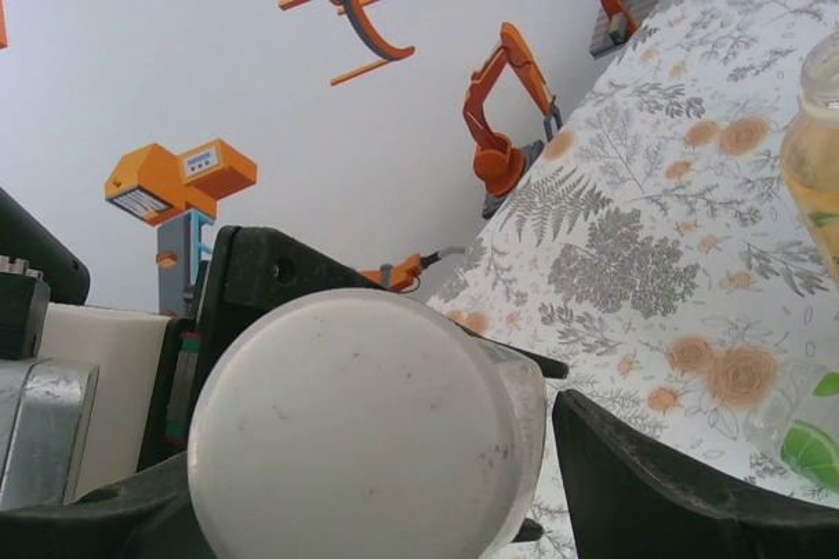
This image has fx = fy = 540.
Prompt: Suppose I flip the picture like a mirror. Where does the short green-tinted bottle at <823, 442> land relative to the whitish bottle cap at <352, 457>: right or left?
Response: left

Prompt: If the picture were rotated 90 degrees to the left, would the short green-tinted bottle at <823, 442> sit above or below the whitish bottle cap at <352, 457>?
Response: above

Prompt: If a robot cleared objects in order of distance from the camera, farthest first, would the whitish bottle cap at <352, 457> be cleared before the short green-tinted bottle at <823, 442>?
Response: no

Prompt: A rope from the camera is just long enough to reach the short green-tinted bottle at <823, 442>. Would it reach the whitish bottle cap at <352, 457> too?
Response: yes

